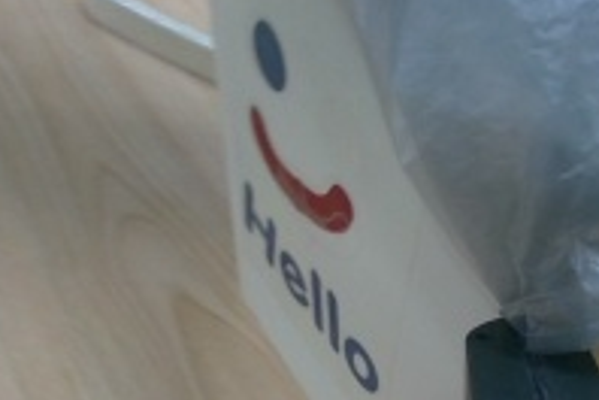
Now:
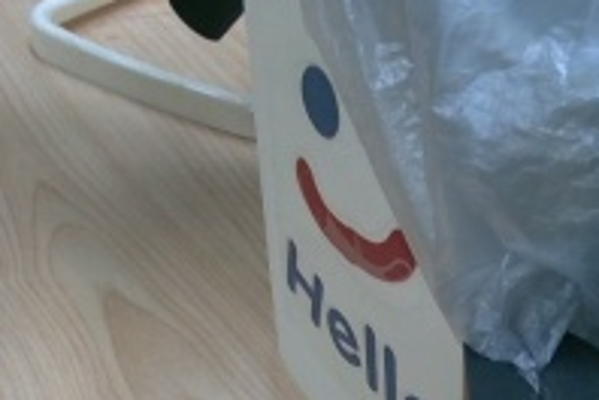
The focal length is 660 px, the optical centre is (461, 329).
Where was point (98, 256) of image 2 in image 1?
[166, 252]
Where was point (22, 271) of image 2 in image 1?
[92, 267]
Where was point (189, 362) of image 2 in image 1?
[264, 376]
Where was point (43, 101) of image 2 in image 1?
[98, 68]
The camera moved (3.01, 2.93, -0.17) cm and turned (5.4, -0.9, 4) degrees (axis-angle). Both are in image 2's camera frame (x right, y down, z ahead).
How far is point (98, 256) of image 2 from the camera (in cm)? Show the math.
In image 1: (166, 252)
Lens distortion: small
Without the rotation = (166, 252) rotated by (-5.4, 0.9, -4) degrees = (177, 335)
Shift in x = 177 - 98 = 79 px
Pixels from centre = 177 - 461 = -284 px
Depth = (focal length * move right - pixels from centre * move ahead) / shift = (660 * 3.01 - (-284) * (-0.17)) / 79 = (1986.6 - 48.28) / 79 = 1938.32 / 79 = 24.5 cm
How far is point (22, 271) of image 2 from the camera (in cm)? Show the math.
In image 1: (92, 267)
Lens distortion: small
Without the rotation = (92, 267) rotated by (-5.4, 0.9, -4) degrees = (105, 355)
Shift in y = 355 - 271 = 84 px
Pixels from centre = 355 - 329 = 26 px
Depth = (focal length * move down - pixels from centre * move ahead) / shift = (660 * 2.93 - 26 * (-0.17)) / 84 = (1933.8 - (-4.42)) / 84 = 1938.22 / 84 = 23.1 cm
